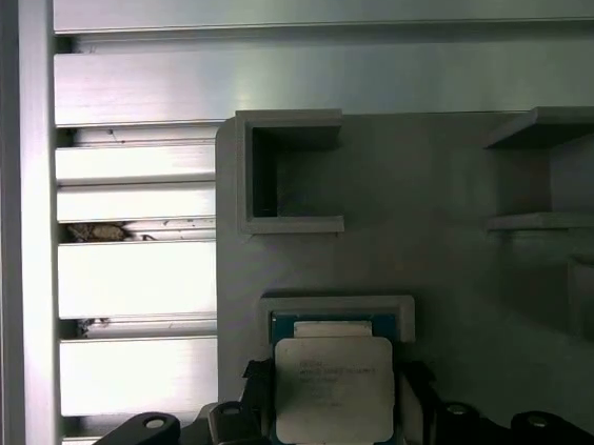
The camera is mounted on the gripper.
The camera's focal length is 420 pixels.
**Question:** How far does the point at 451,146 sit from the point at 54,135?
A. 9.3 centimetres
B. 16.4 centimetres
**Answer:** B

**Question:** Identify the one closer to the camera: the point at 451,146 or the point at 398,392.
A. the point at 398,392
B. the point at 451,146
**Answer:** A

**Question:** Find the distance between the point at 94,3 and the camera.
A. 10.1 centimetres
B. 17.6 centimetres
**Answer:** B

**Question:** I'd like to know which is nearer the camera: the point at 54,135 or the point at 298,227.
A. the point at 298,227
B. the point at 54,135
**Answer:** A

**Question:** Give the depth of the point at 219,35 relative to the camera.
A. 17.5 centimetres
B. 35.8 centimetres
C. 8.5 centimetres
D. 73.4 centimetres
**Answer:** A

